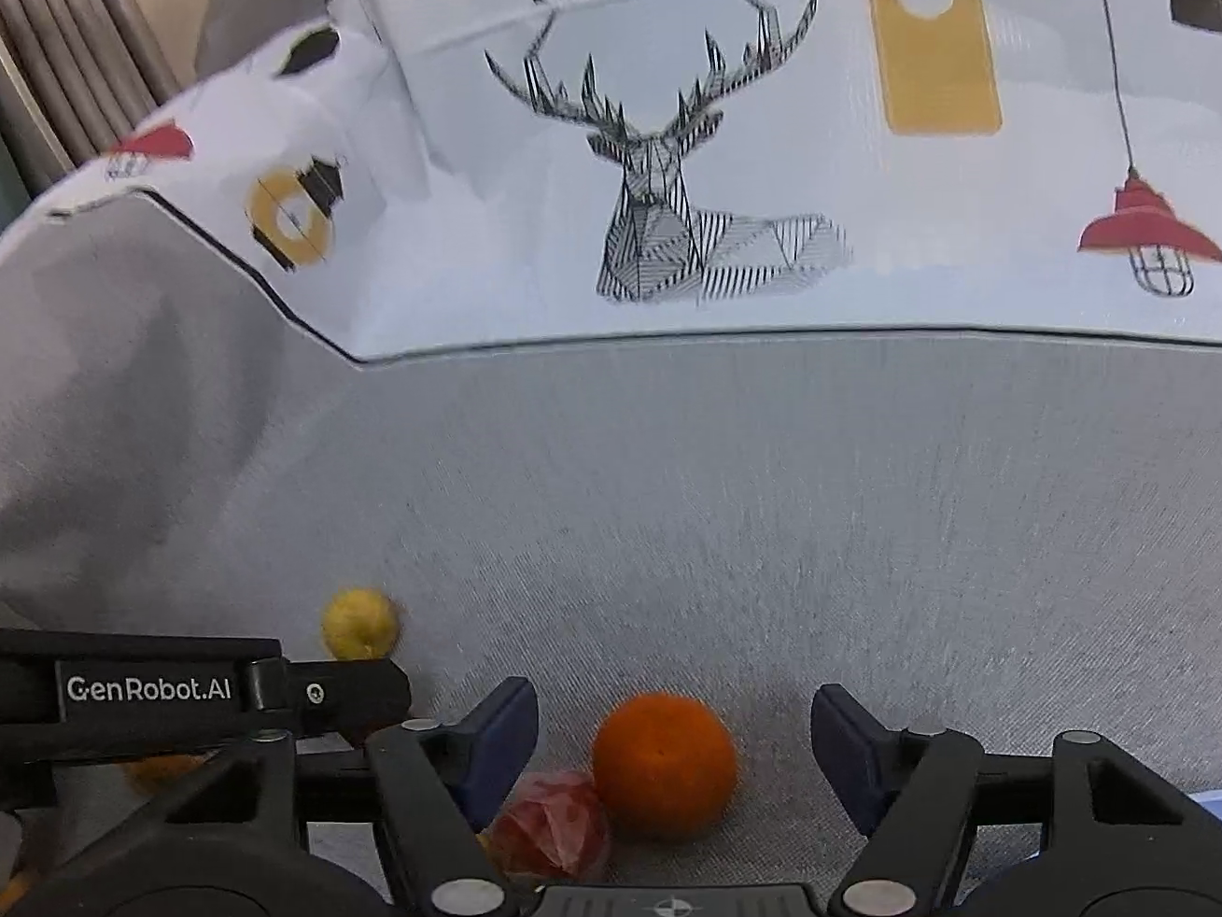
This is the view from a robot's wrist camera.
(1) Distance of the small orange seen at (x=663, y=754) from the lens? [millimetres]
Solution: It's 164 millimetres away.
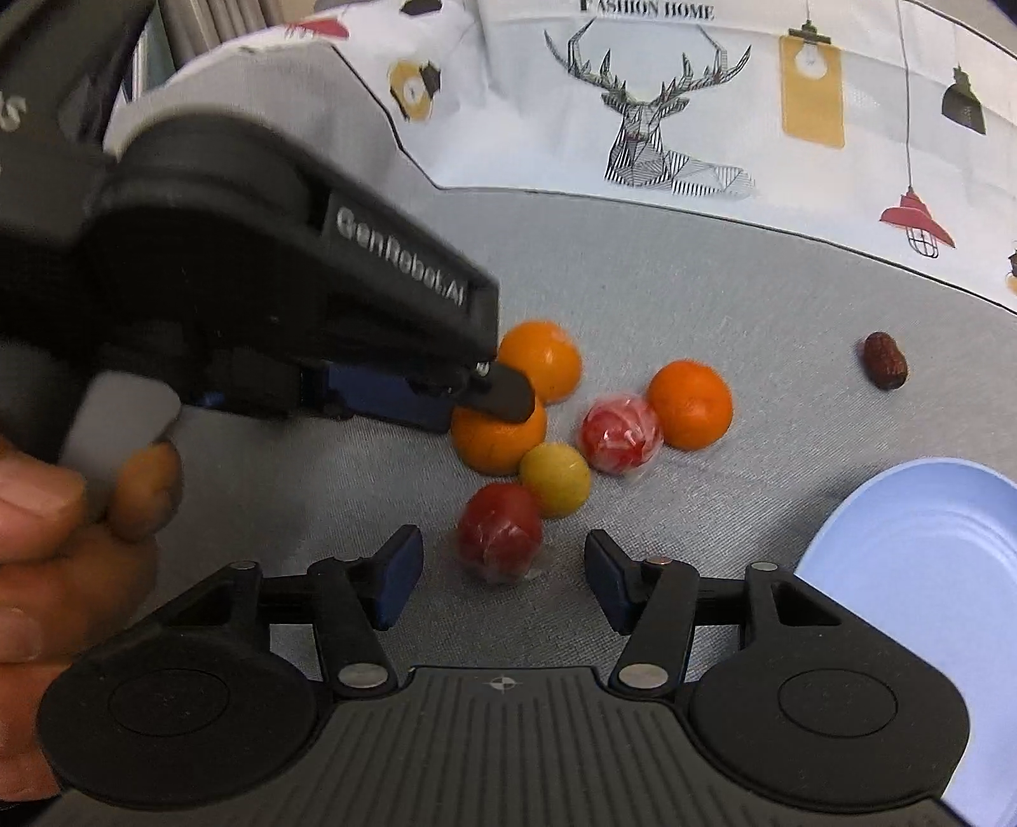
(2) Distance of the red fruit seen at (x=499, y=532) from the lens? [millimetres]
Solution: It's 152 millimetres away.
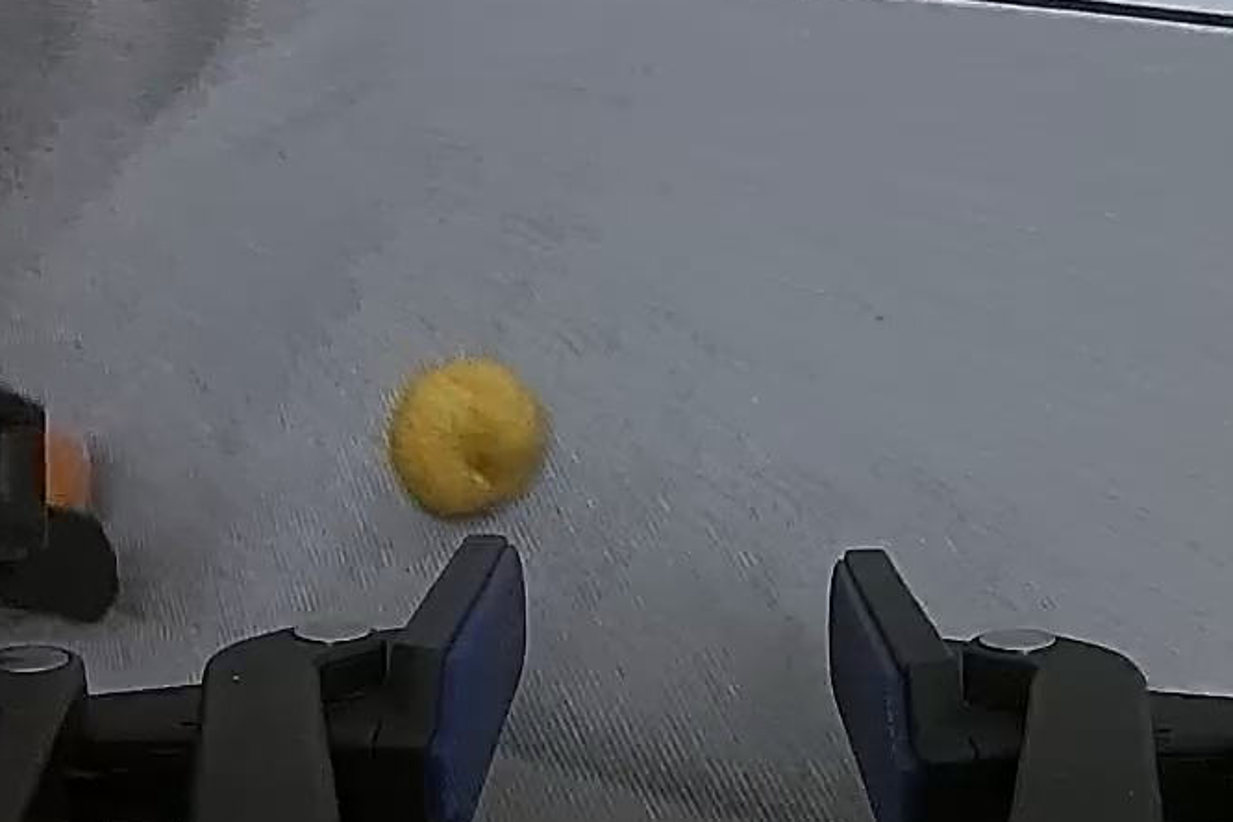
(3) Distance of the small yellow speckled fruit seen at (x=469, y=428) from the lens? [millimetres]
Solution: It's 234 millimetres away.
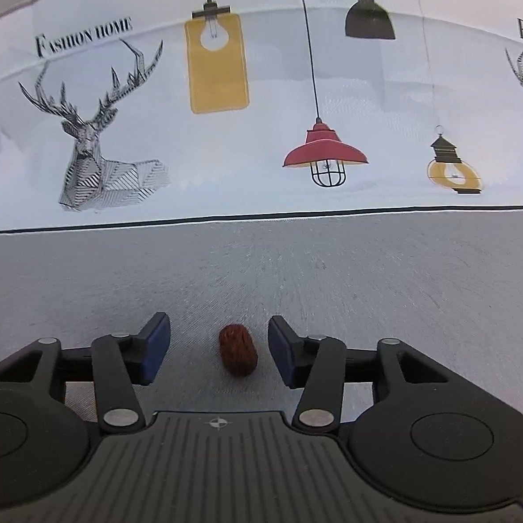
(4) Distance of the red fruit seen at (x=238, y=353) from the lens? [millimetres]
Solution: It's 190 millimetres away.
